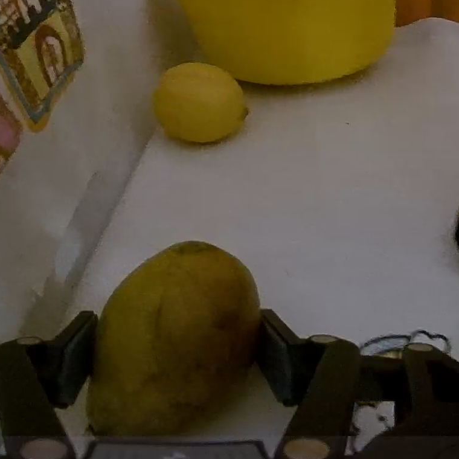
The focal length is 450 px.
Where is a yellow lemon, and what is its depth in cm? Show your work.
Pixel: (199, 102)
Edge pixels: (155, 113), (242, 91)
Apparent size = sqrt((242 - 155)**2 + (113 - 91)**2) = 90 px
Real size ~ 5.8 cm
Distance from the camera = focal length * real size / apparent size = 450 * 5.8 / 90 = 29.0 cm
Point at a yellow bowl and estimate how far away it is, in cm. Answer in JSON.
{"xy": [293, 29], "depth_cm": 28.0}
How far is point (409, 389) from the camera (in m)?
0.074
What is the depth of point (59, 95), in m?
0.198
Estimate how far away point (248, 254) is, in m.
0.207
